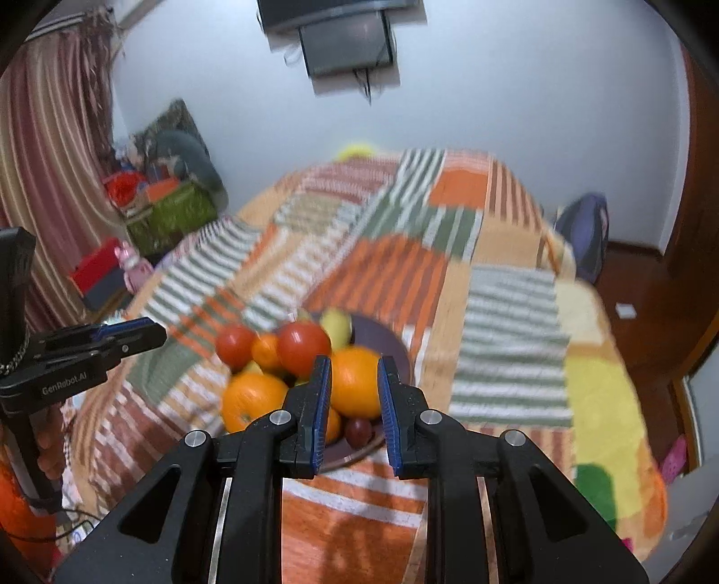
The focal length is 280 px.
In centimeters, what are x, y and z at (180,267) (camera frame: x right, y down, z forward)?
(-31.3, -5.5, 44.1)

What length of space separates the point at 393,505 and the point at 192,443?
178 millimetres

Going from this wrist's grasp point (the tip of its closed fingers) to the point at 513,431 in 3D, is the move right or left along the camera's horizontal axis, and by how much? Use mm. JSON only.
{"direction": "right", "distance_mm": 46}

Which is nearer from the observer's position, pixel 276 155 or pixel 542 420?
pixel 542 420

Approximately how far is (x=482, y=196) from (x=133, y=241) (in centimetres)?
182.6

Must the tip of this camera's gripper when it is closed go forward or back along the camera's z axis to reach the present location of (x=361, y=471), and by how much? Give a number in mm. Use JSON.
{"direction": "forward", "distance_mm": 64}

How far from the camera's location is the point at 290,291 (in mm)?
387

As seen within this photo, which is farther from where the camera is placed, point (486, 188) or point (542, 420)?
point (486, 188)

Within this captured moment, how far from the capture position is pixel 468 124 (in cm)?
102.3

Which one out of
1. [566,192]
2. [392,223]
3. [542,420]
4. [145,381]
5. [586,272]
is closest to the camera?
[542,420]

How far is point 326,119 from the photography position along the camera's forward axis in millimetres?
1159

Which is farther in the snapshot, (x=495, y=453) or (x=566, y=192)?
(x=566, y=192)

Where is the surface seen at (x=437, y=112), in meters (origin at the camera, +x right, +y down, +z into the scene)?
(0.395, -0.845, 1.026)

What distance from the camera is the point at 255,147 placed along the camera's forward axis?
1314mm

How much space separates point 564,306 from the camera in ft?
0.94

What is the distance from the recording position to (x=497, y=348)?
0.821 feet

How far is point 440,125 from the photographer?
3.499 ft

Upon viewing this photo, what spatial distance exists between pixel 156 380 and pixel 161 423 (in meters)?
0.07

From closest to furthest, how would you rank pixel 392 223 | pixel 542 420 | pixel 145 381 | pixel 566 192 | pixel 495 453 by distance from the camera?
pixel 495 453 → pixel 542 420 → pixel 145 381 → pixel 392 223 → pixel 566 192

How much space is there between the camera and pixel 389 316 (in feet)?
1.06

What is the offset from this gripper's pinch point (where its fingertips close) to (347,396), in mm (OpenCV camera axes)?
(-4, 39, 74)

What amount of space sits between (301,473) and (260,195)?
2.088 feet

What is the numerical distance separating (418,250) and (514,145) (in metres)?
1.11

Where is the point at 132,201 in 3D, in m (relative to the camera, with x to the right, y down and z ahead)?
(-1.279, -0.559, 1.179)

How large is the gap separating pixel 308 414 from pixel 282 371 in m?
0.17

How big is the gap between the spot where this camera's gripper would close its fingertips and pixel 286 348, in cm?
10.8

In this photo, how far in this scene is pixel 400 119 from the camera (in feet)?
3.58
